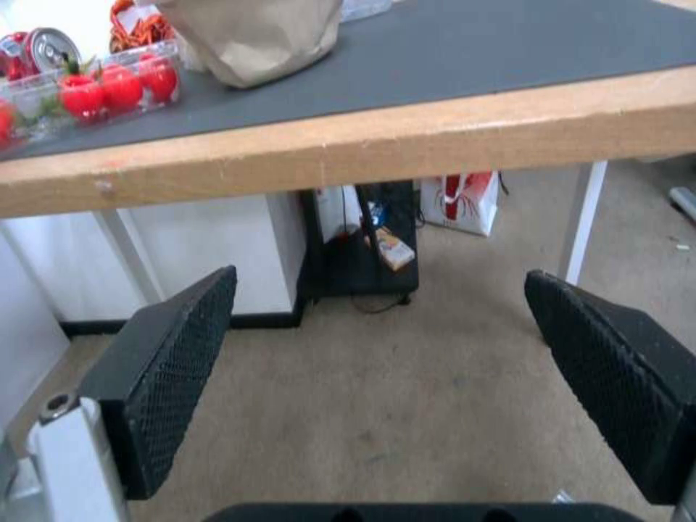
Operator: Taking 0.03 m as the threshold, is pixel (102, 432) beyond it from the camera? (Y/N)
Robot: Y
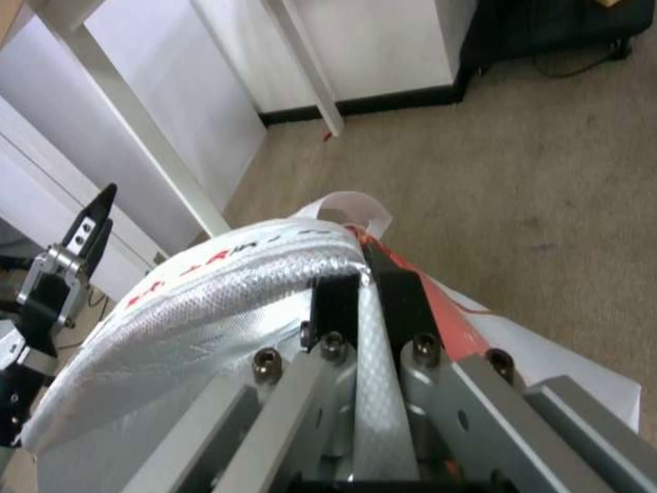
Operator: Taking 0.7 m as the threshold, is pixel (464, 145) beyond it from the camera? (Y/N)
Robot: Y
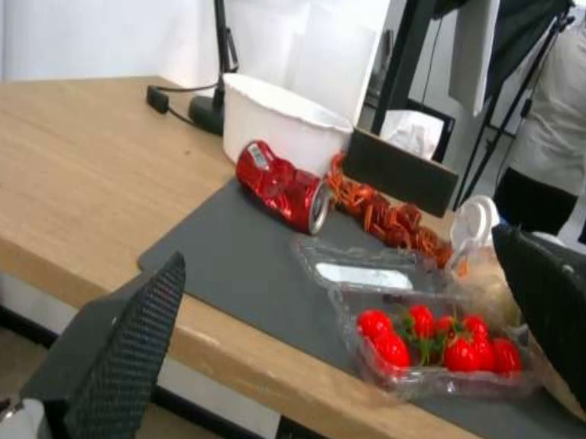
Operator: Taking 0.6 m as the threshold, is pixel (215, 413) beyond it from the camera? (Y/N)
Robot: Y
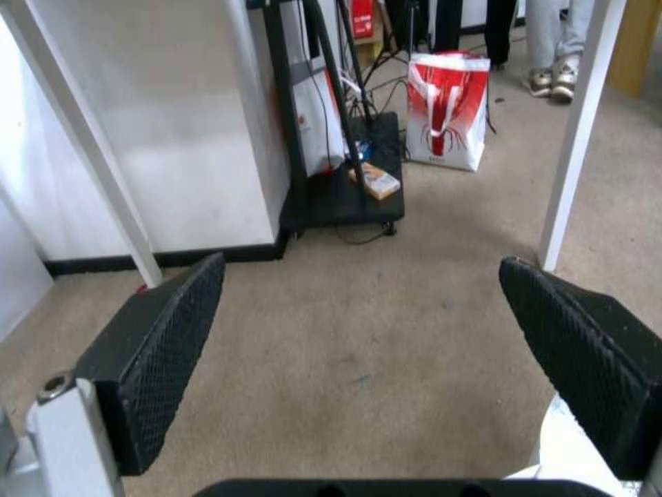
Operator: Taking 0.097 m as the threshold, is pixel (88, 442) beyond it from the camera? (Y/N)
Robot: N
